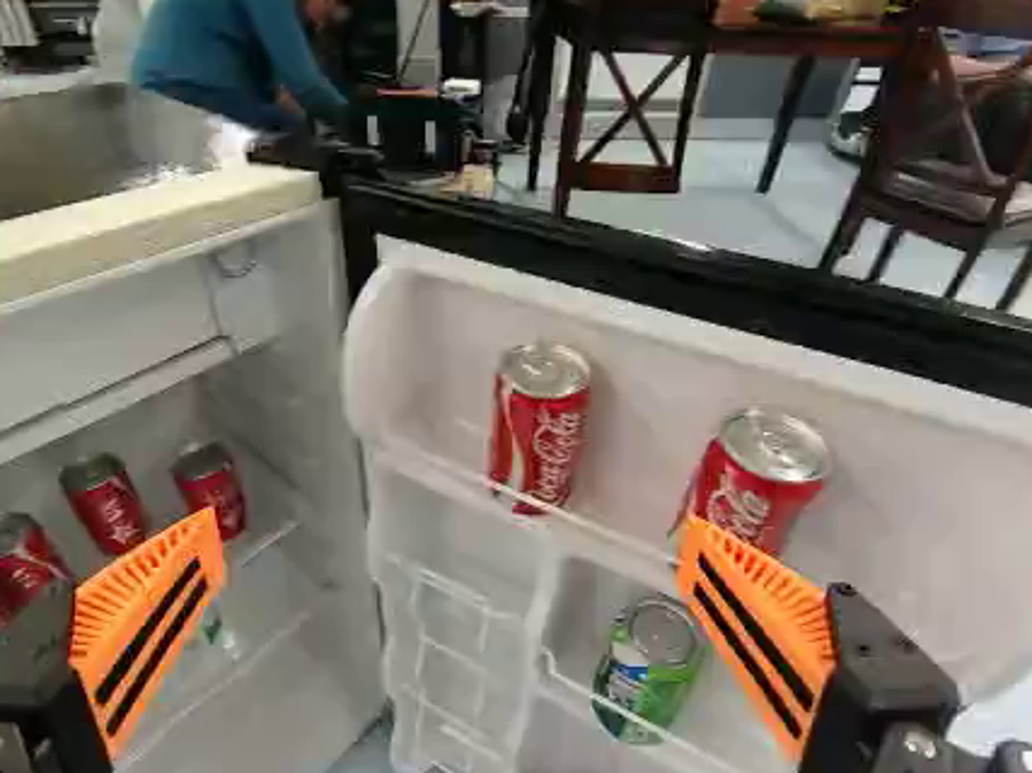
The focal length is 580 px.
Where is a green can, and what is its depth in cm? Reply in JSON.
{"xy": [648, 665], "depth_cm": 38.5}
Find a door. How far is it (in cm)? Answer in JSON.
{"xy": [980, 593], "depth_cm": 26.4}
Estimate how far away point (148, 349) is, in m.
0.44
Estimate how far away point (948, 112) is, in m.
1.33
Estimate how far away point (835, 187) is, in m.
2.78
